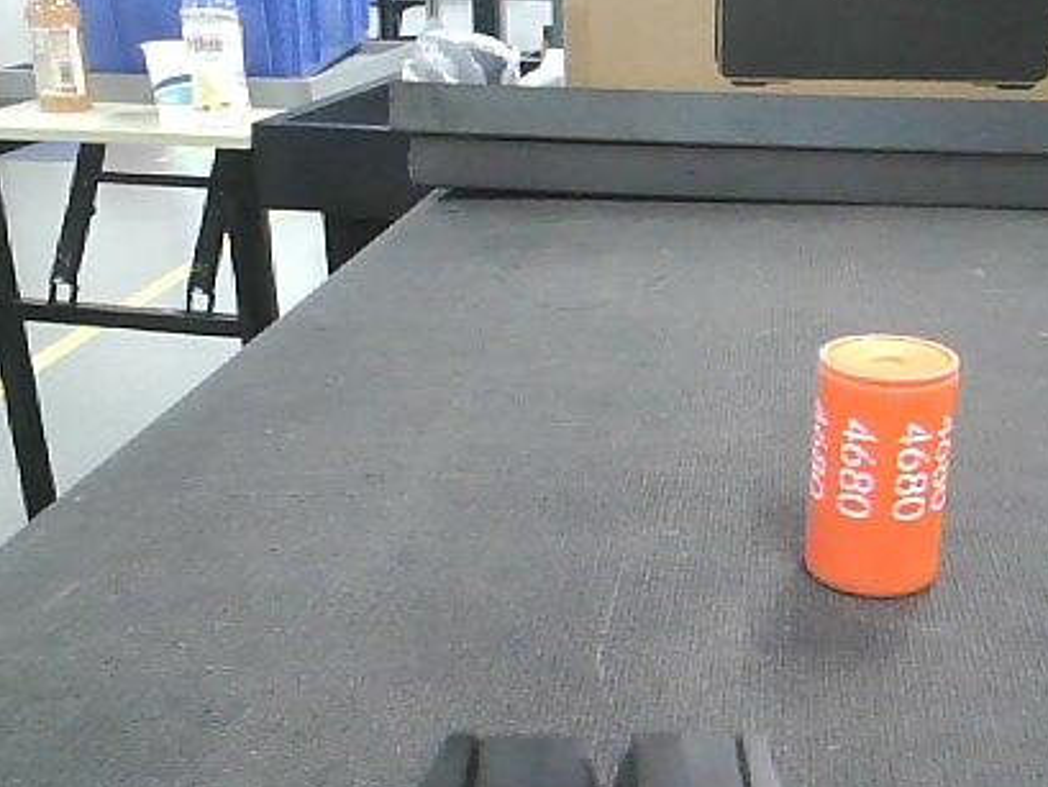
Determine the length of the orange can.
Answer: 3.5 in
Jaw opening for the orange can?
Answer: 1.8 in
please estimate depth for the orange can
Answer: 15.6 in
